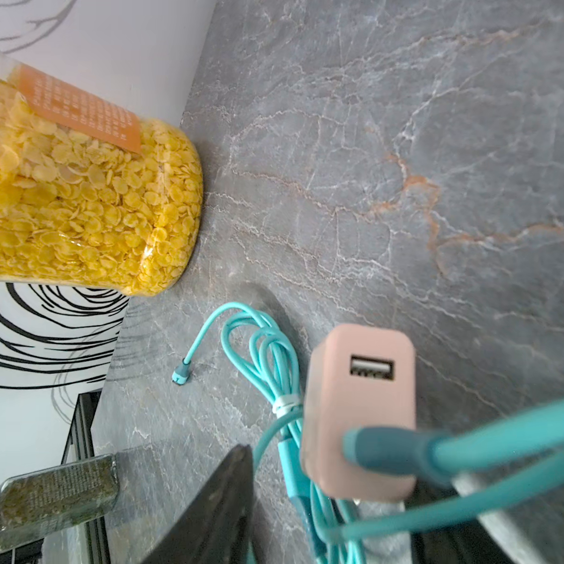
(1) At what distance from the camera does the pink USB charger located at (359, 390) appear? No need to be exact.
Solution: around 8 centimetres
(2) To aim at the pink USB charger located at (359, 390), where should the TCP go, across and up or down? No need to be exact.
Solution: right: 1 centimetre / up: 3 centimetres
